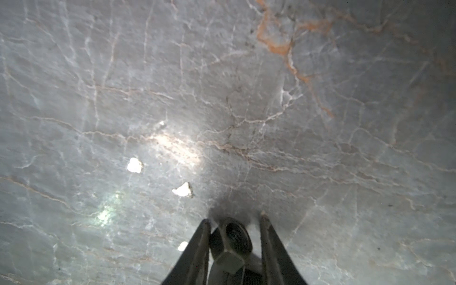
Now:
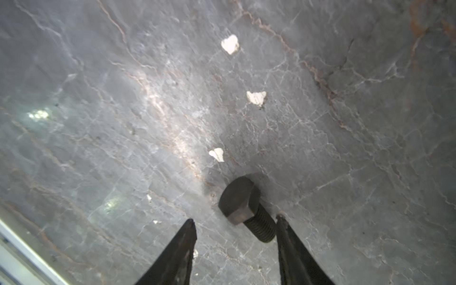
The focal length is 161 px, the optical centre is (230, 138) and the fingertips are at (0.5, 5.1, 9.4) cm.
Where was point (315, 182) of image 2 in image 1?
[288, 228]
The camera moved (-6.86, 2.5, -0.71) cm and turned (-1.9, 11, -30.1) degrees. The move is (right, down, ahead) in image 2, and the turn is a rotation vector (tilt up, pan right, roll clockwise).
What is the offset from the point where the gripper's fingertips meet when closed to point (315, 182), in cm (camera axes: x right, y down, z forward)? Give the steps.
Match in image 1: (288, 228)
Lens distortion: small
With the camera's turn undone = (288, 228) rotated by (1.9, -11, 30.1) degrees = (207, 228)
Parallax in x = 207 − 315 = -108 px
Pixels from centre = 207 − 230 = -23 px
Depth = (focal length × move right − pixels from centre × move ahead) ÷ parallax = (161 × (-6.86) − (-23) × (-0.71)) ÷ (-108) = (-1104.46 − 16.33) ÷ (-108) = -1120.79 ÷ (-108) = 10.4 cm
Right of the camera ≈ 5.5 cm
Down from the camera ≈ 2.6 cm
From the fingertips = (right, down, depth) − fingertips = (5.5, 2.6, 10.4) − (0.5, 5.1, 9.4) = (5.0, -2.5, 1.0) cm
Is that point where the fingertips would close? no
